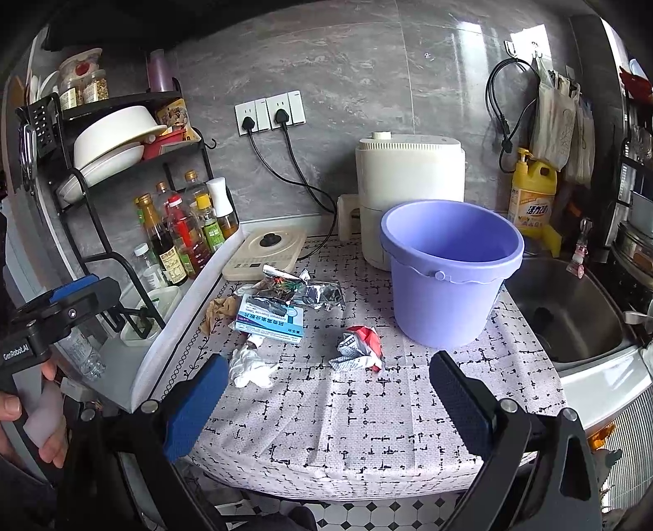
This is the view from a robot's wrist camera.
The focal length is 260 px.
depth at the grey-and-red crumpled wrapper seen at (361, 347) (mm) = 309
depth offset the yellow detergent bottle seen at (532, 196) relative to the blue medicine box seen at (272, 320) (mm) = 97
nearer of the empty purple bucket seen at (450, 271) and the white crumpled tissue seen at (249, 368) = empty purple bucket
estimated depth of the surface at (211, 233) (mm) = 611
